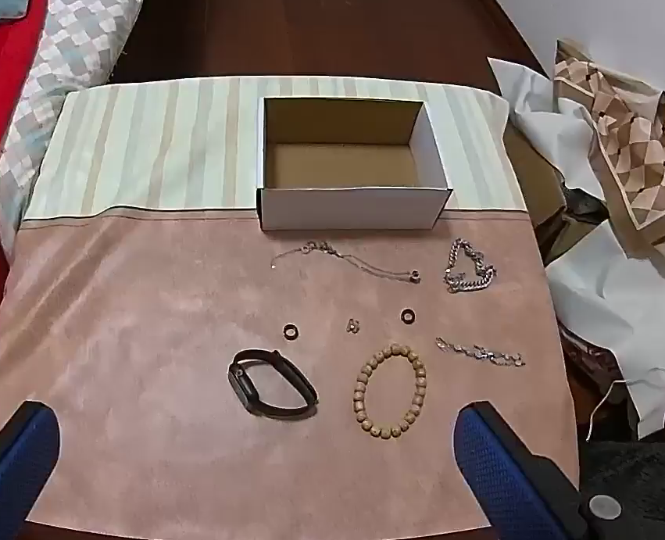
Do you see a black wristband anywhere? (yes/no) yes
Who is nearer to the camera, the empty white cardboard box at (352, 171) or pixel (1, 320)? pixel (1, 320)
